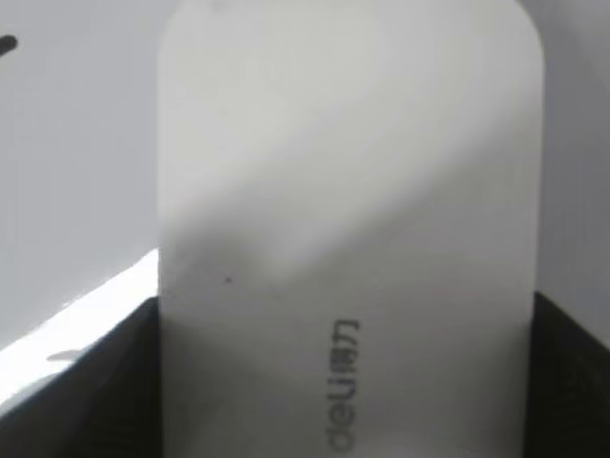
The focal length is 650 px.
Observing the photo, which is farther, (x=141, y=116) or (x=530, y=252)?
(x=141, y=116)

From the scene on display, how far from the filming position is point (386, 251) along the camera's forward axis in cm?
10.2

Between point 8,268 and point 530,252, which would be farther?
point 8,268

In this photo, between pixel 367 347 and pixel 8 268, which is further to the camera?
pixel 8 268

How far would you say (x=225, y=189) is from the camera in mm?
103

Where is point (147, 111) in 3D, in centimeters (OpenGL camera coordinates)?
(-3.6, 2.7, -15.2)

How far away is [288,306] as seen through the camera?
104 mm

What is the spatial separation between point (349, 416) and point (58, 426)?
4.5 centimetres

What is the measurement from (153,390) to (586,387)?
63mm

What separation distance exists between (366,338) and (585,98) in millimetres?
77

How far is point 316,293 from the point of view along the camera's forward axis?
0.339ft

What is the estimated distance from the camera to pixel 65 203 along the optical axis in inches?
6.26

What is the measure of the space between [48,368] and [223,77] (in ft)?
0.338

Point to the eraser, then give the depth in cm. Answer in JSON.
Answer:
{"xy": [347, 238], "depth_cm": 10.2}

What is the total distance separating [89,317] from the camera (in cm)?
16.4

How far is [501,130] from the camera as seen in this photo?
0.099 metres

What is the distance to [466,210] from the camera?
101mm

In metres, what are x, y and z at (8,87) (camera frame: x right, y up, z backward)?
(-0.069, 0.033, -0.156)
